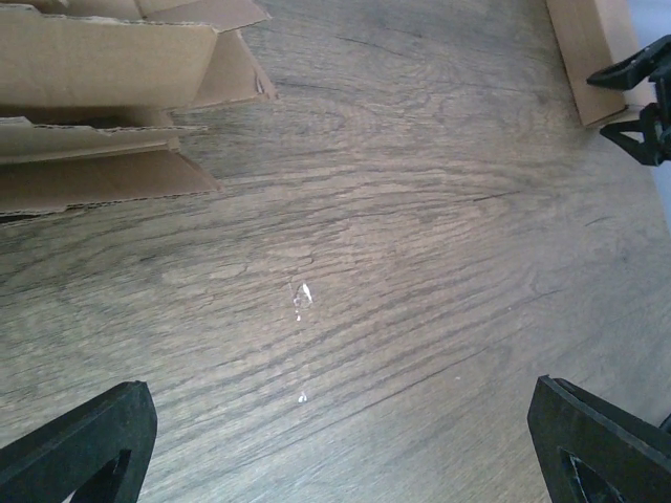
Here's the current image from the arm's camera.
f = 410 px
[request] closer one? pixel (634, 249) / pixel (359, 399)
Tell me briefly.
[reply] Pixel (359, 399) is closer to the camera.
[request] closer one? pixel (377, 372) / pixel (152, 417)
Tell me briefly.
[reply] Pixel (152, 417) is closer to the camera.
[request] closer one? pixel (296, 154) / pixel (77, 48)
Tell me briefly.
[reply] Pixel (77, 48) is closer to the camera.
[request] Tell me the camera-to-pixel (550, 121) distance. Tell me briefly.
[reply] It's about 47 centimetres away.
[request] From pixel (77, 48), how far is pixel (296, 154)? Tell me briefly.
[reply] Estimated: 15 centimetres.
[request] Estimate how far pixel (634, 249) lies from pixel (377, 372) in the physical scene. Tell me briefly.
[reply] They're about 44 centimetres apart.
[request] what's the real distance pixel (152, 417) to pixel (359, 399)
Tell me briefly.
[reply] It's about 19 centimetres.
